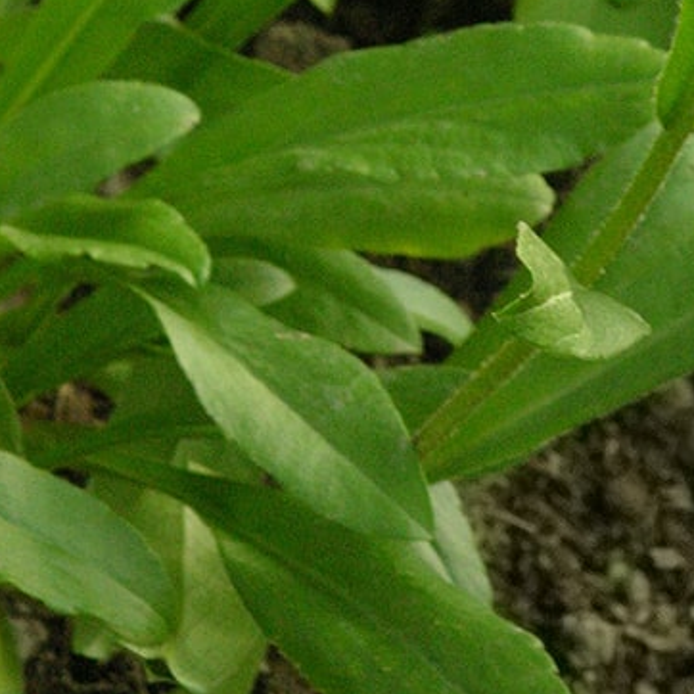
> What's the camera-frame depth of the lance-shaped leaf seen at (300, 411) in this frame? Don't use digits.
Fifty-four centimetres
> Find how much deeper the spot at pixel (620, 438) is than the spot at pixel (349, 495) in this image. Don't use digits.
Fourteen centimetres
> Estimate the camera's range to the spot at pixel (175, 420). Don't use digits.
Fifty-eight centimetres
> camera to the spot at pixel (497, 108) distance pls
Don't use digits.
Fifty-six centimetres
